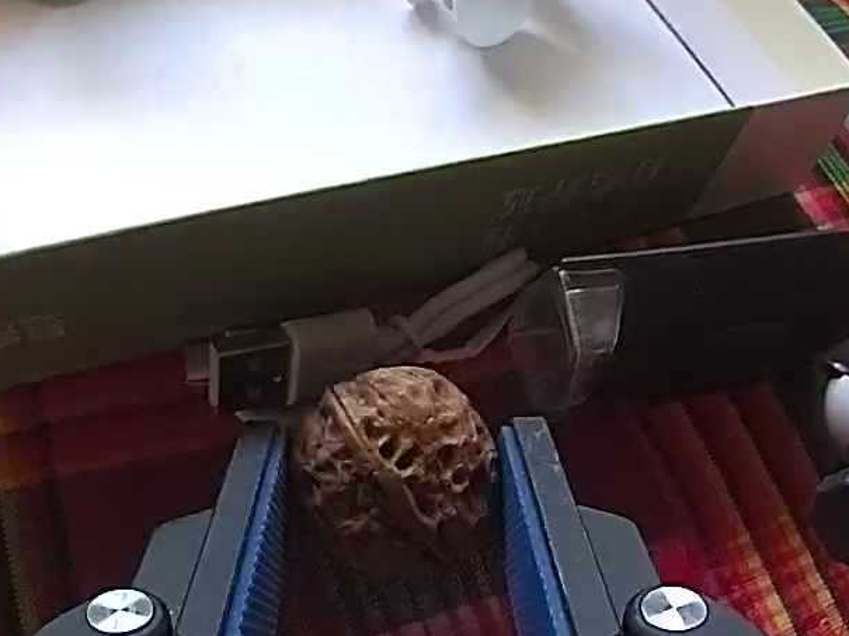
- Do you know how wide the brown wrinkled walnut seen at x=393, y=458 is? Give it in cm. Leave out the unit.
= 2.6
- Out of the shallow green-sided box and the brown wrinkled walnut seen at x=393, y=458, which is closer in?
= brown wrinkled walnut
